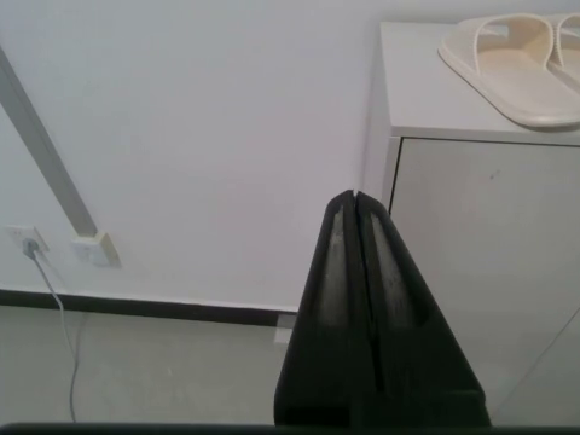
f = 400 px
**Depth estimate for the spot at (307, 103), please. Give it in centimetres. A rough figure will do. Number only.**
52

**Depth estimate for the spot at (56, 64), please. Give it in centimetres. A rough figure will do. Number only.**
53

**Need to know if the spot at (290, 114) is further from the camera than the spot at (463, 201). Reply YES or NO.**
YES.

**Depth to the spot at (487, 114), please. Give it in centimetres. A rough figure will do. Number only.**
25

